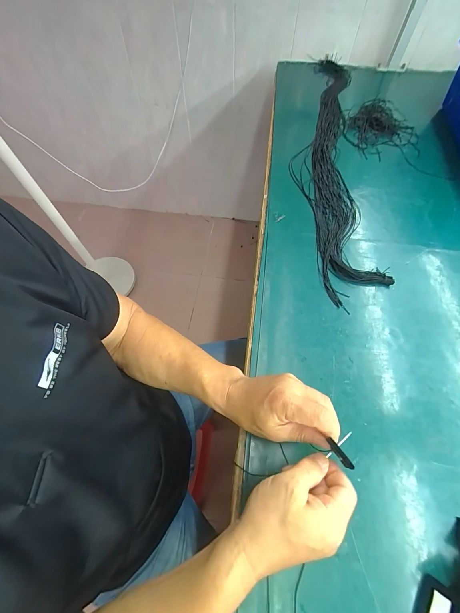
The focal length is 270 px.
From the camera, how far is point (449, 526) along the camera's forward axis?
31.6cm

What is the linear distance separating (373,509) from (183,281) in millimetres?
1264

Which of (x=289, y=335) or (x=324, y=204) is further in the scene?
(x=324, y=204)

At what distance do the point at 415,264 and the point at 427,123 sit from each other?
0.557 meters

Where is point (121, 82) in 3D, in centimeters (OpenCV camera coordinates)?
(-43.4, -89.0, 109.3)

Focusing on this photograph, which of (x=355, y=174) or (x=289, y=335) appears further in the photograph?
(x=355, y=174)

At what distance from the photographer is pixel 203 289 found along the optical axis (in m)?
1.456

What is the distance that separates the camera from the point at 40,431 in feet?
0.668

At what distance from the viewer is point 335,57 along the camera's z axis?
890mm

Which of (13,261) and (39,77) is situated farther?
(39,77)

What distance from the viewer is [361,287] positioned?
0.480m

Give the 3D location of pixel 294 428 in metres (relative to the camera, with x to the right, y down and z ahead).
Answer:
(0.072, 0.138, 0.309)

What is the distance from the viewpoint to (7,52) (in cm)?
112.0

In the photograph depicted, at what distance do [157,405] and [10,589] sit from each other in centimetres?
25.1

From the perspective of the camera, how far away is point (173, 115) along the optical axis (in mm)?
1130

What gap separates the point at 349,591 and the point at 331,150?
0.784 meters

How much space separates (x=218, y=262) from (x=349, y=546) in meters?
1.277

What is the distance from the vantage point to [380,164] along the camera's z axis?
0.656 metres

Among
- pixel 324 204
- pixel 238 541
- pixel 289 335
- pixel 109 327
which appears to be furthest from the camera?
pixel 324 204

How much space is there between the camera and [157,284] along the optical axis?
1465 mm

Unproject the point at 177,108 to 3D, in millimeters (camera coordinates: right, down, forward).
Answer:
(-212, -792, 1098)

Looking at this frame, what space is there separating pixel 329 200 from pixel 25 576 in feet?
2.182

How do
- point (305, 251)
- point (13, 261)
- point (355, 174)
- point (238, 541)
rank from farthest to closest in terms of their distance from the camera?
point (355, 174) > point (305, 251) > point (238, 541) > point (13, 261)
